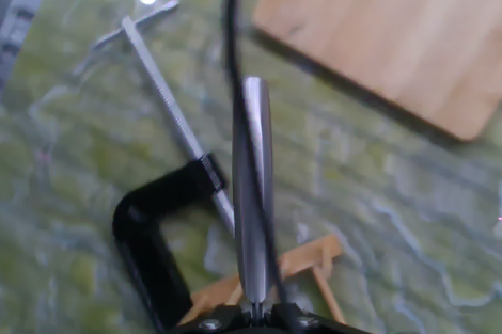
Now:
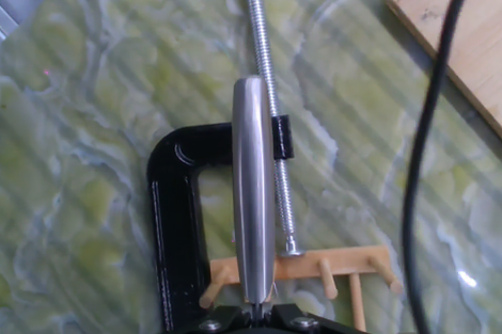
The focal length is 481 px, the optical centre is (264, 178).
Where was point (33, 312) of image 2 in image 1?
out of view
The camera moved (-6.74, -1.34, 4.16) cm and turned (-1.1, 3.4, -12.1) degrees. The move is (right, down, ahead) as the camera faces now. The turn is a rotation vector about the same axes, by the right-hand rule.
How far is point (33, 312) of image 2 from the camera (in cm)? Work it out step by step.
In image 1: out of view, so can't triangulate
Depth ~ 45.7 cm
